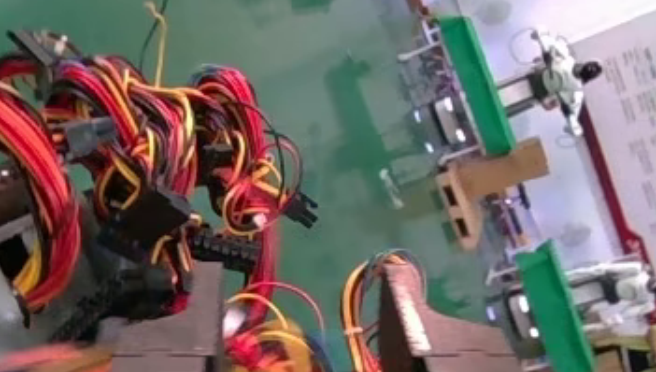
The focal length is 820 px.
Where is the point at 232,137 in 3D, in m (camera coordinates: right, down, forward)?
(-0.046, -0.022, 0.388)

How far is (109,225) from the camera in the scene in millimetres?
291

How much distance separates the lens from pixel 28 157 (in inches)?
10.06

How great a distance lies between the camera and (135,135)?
0.977ft

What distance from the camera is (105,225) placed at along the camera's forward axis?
293 millimetres

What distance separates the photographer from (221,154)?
0.377 metres

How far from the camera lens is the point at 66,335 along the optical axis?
0.889 feet

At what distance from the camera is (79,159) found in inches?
12.06

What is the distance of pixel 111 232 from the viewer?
28.8 centimetres

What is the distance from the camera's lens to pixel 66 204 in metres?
0.261
